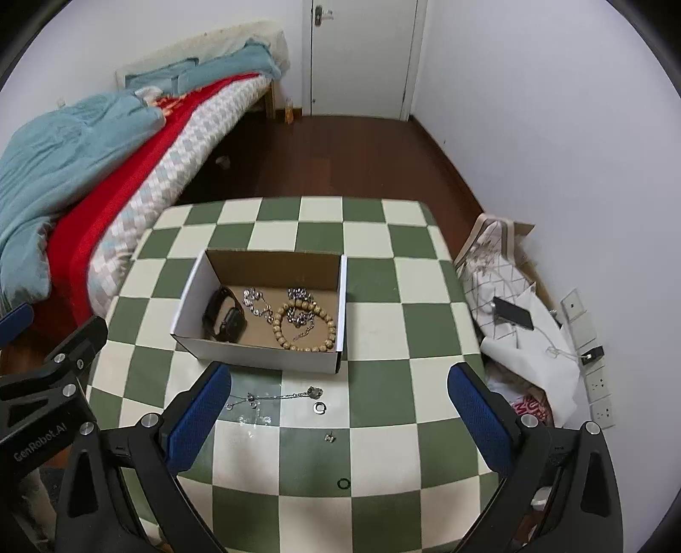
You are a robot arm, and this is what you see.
Q1. Would the spot at pixel (286, 426) be farther from the viewpoint than the spot at pixel (460, 219)?
A1. Nope

Q2. how far the spot at pixel (309, 176) from the spot at pixel (286, 426)
A2. The spot at pixel (309, 176) and the spot at pixel (286, 426) sit about 131.1cm from each other.

Q3. What's the camera-distance offset of the spot at pixel (253, 96) beyond the spot at pixel (546, 211)?
A3. The spot at pixel (253, 96) sits deeper in the scene than the spot at pixel (546, 211), by 42.9cm.

Q4. Depth-wise, the spot at pixel (309, 176) or the spot at pixel (362, 436): which comes first?
A4. Of the spot at pixel (362, 436) and the spot at pixel (309, 176), the one nearer the lens is the spot at pixel (362, 436).

Q5. What's the range from the camera to the spot at pixel (272, 124)?
A5. Along the camera's viewing axis, the spot at pixel (272, 124) is 180.5cm out.

Q6. what's the real distance the spot at pixel (253, 96) to the spot at pixel (362, 436)
A6. Straight-line distance, the spot at pixel (253, 96) to the spot at pixel (362, 436): 159.1cm.

Q7. What's the straight distance from the spot at pixel (460, 219) over to the spot at pixel (272, 124)?
A7. The Euclidean distance from the spot at pixel (460, 219) to the spot at pixel (272, 124) measures 165.5cm.

